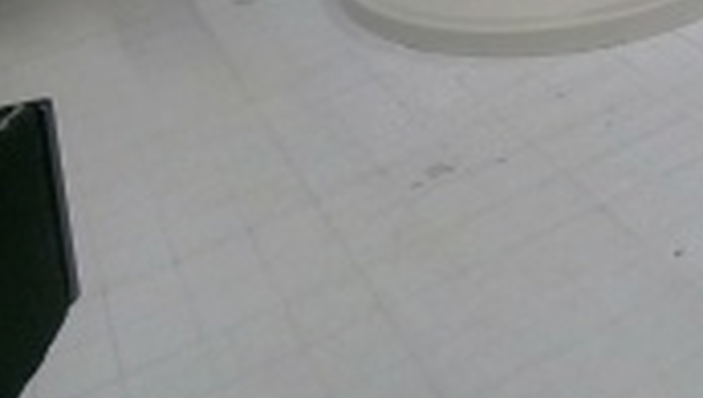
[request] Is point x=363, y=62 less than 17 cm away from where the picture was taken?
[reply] no
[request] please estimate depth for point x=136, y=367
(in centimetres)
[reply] 25.4 cm
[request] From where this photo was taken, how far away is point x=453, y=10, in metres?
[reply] 0.355 m
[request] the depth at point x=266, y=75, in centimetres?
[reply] 37.1 cm
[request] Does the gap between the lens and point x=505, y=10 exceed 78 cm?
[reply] no
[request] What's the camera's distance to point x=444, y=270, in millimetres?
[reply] 254 mm
